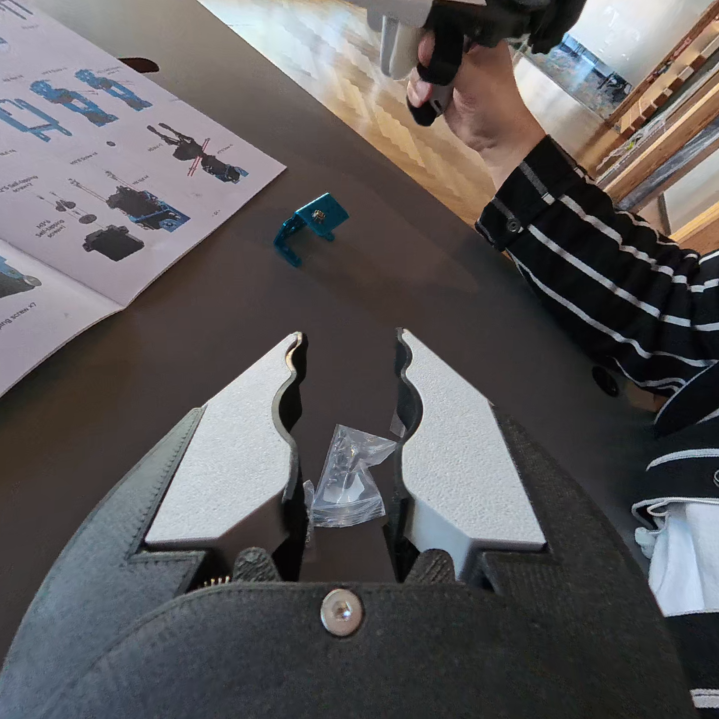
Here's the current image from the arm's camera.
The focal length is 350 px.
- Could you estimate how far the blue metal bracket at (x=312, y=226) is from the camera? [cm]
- Estimated at 24.8 centimetres.
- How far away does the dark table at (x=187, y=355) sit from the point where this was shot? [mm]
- I'd estimate 195 millimetres.
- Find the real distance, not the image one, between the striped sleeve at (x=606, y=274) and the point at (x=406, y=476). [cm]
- Straight line: 36.3 centimetres.
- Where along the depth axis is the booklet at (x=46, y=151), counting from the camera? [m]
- Around 0.224 metres.
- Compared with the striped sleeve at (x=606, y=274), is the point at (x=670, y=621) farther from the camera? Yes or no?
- No.
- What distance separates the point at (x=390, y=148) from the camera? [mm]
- Roughly 2860 millimetres.
